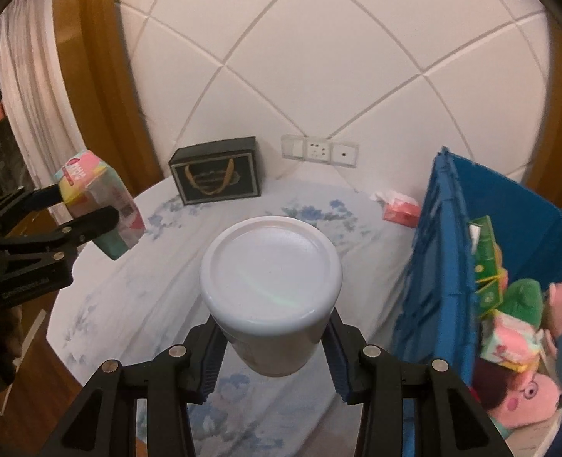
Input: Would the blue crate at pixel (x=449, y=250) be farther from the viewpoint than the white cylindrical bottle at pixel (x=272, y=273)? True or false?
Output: true
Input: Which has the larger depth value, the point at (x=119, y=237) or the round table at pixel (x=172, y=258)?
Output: the round table at pixel (x=172, y=258)
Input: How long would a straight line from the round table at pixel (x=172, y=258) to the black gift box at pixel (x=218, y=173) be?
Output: 0.30 m
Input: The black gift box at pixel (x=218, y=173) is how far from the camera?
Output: 0.72 m
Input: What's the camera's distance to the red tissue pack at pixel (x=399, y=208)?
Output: 0.64 m
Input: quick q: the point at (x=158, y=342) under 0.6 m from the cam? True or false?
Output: true
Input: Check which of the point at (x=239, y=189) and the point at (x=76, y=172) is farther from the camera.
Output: the point at (x=239, y=189)
